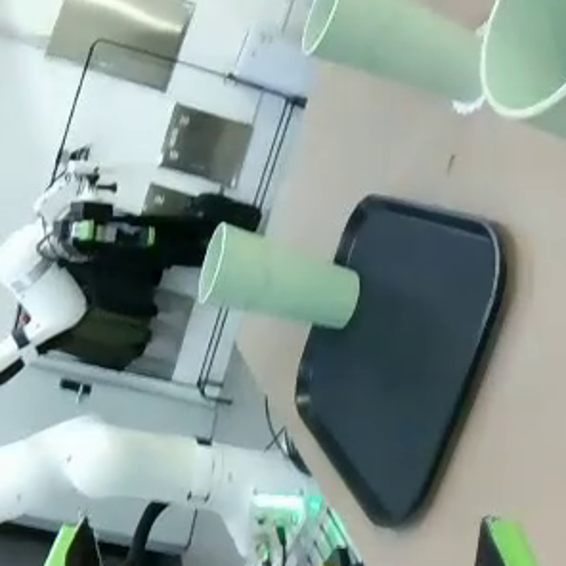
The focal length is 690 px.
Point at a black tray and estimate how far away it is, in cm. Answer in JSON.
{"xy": [385, 381], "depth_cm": 63.1}
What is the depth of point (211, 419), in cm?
470.5
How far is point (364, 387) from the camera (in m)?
0.670
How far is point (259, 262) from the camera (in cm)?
68.5
